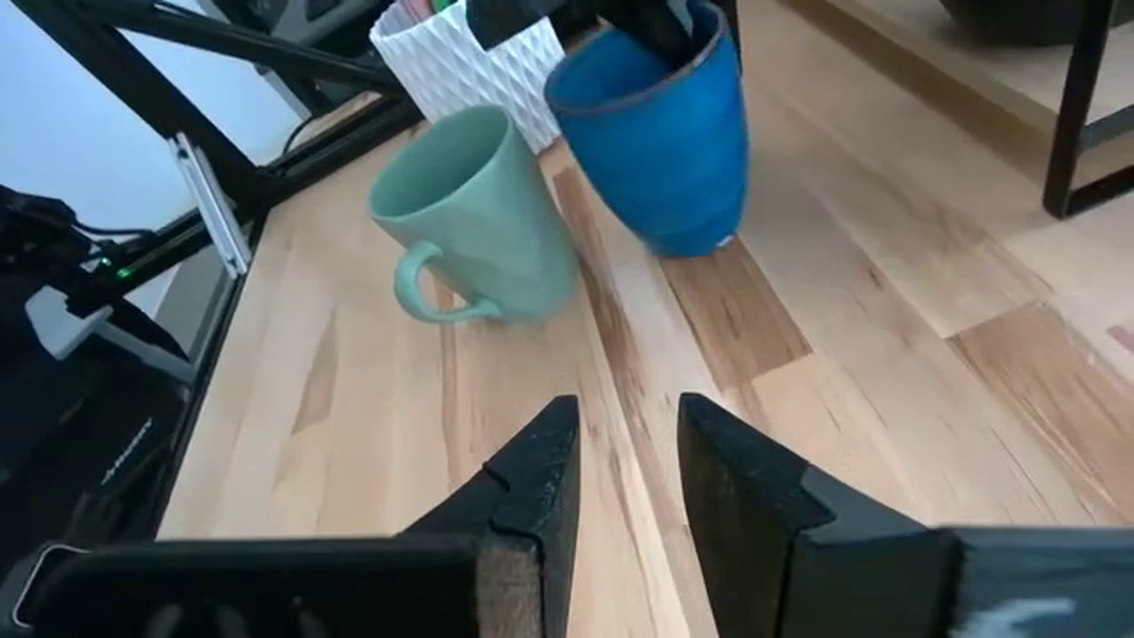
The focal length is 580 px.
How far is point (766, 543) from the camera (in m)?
0.069
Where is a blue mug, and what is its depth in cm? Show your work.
Pixel: (651, 117)
Edge pixels: (582, 167), (745, 112)
Size in the image = √((745 − 582)² + (167 − 112)²) = 172 px
Actual size ≈ 7.6 cm
Depth = focal length × actual size ÷ size in the image = 580 × 7.6 ÷ 172 = 25.6 cm
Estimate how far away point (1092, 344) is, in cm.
20.2
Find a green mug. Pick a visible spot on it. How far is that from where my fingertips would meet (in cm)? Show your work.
Where the fingertips would meet: at (634, 421), depth ≈ 10.9 cm
Green mug: at (463, 204), depth ≈ 26.9 cm
Ahead = object depth − fingertip depth = 26.9 − 10.9 = 16.0 cm
Right of the fingertips ≈ -6.4 cm
Down from the fingertips ≈ -7.3 cm
Total distance = √(ahead² + right² + down²) = √(16.0² + (-6.4)² + (-7.3)²) = 18.7 cm
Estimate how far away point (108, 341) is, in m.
1.036
